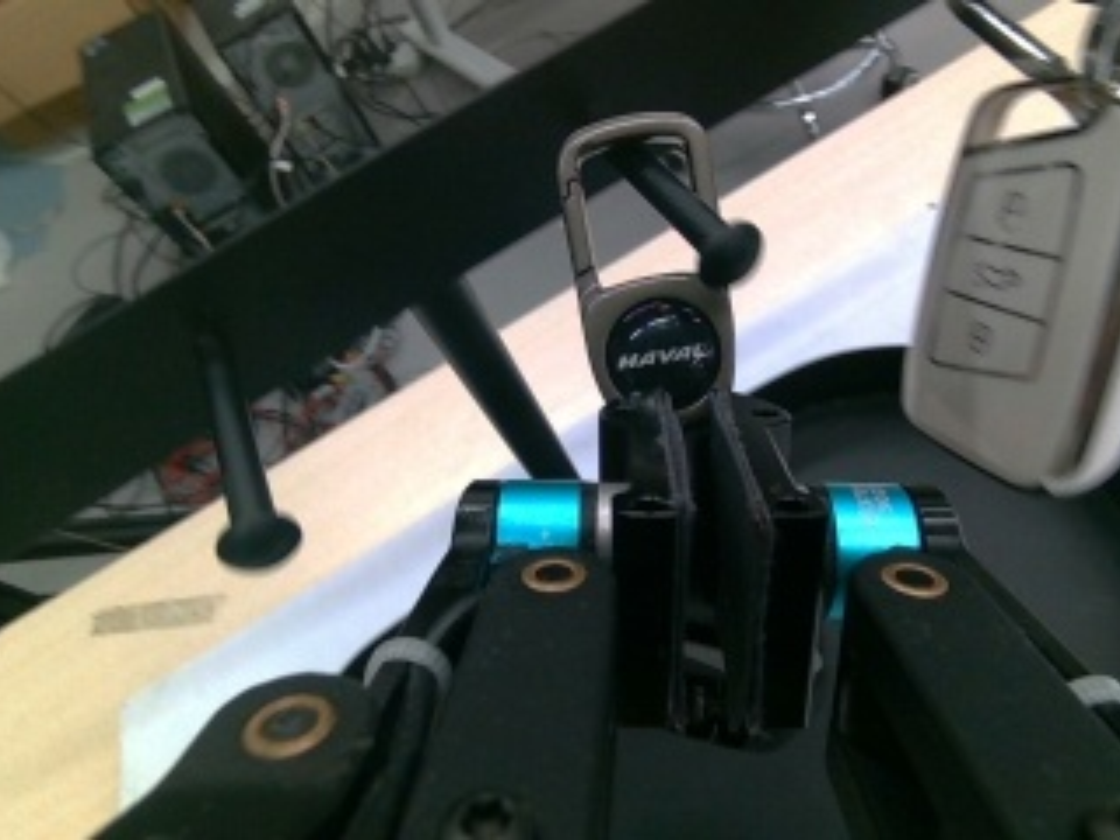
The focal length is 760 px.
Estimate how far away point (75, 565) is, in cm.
109.6
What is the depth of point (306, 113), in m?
1.347
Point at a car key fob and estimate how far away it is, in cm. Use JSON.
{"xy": [1069, 211], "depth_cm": 11.1}
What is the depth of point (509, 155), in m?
0.113
